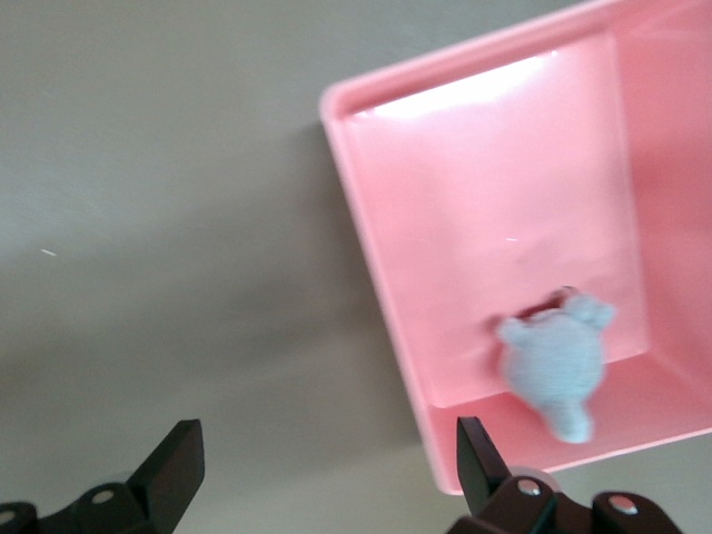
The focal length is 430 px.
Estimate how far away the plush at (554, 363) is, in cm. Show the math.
Real span ≈ 8.3 cm
Edges: (504, 354), (604, 372)
Apparent span = √((604 − 504)² + (372 − 354)²) = 102 px
Depth = focal length × real span / apparent span = 430 × 8.3 / 102 = 35.0 cm
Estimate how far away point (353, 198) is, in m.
0.28
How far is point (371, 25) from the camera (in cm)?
33.1
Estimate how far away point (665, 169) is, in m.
0.33
